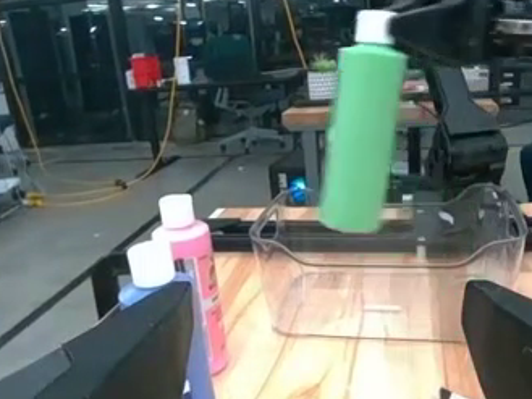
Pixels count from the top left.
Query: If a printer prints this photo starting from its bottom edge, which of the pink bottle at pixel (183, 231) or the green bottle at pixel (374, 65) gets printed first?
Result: the pink bottle
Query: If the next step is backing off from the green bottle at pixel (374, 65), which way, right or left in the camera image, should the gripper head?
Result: left
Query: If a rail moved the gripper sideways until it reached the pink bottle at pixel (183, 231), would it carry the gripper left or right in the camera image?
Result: left
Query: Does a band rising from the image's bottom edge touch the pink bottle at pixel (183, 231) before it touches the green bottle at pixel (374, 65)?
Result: yes
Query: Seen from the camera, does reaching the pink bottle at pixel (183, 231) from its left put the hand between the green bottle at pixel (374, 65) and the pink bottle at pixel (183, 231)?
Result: no
